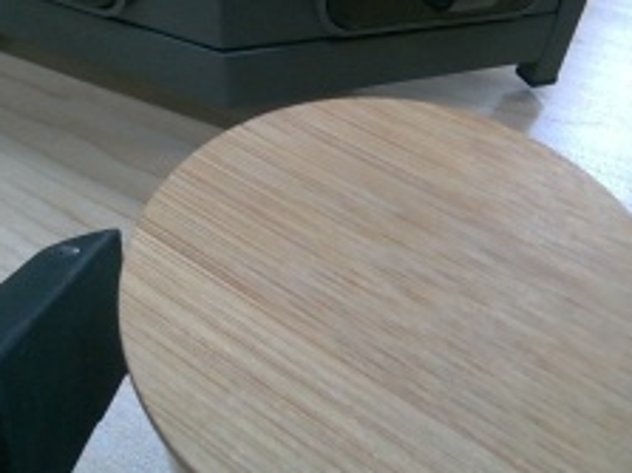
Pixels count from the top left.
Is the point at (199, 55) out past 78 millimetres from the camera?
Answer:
Yes
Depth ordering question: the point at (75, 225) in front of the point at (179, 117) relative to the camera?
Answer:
Yes
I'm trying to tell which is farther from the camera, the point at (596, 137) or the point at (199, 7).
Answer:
point at (596, 137)
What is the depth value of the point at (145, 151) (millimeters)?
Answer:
195
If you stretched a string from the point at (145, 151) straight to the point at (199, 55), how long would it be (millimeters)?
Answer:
42
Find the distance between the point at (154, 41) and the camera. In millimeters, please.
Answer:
172
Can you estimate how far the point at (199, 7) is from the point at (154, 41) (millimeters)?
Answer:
21
